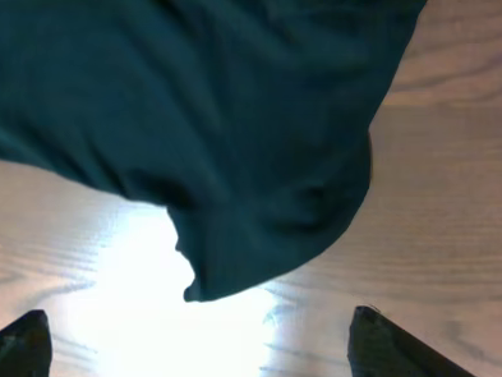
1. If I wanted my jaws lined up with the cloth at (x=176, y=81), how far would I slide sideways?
1.9 cm left
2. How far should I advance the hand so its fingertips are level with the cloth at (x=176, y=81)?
29.5 cm
